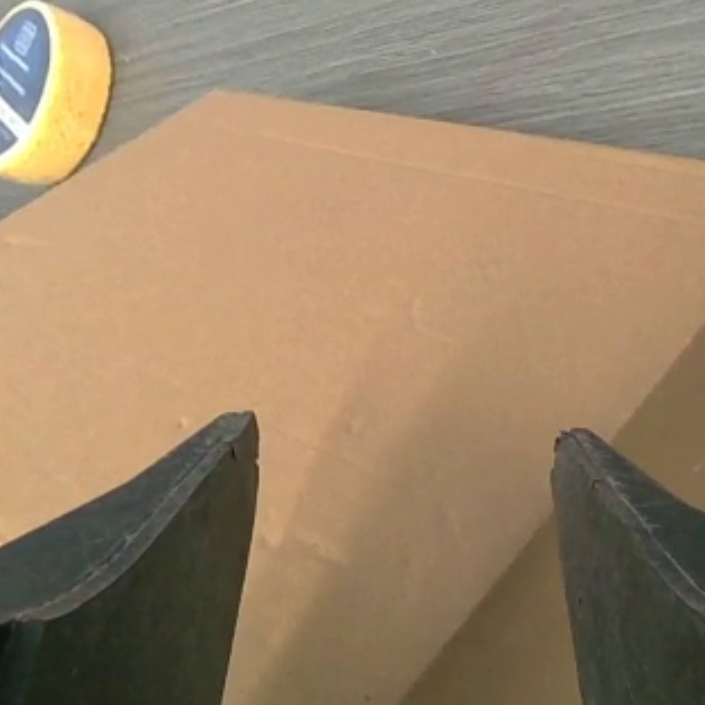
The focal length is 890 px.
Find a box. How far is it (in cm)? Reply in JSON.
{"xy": [422, 293], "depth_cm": 22.4}
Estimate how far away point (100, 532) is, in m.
0.094
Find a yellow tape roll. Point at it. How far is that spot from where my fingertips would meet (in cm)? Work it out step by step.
Where the fingertips would meet: pixel (401, 444), depth: about 14.9 cm
Yellow tape roll: pixel (37, 95), depth: about 50.7 cm
Ahead = object depth - fingertip depth = 50.7 - 14.9 = 35.8 cm
Right of the fingertips: about -21.7 cm
Down from the fingertips: about -15.7 cm
Total distance = sqrt(ahead^2 + right^2 + down^2) = sqrt(35.8^2 + (-21.7)^2 + (-15.7)^2) = 44.7 cm
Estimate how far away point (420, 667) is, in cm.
14.4
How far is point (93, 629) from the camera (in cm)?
7.7
